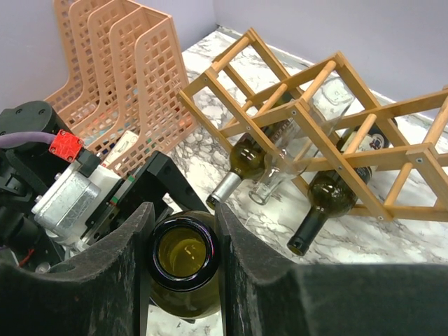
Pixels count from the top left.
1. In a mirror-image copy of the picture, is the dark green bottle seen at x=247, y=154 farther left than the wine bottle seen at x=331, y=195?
no
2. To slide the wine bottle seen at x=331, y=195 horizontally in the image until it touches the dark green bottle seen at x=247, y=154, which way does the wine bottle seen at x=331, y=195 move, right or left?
left
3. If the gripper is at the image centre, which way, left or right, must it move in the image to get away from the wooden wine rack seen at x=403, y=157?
left
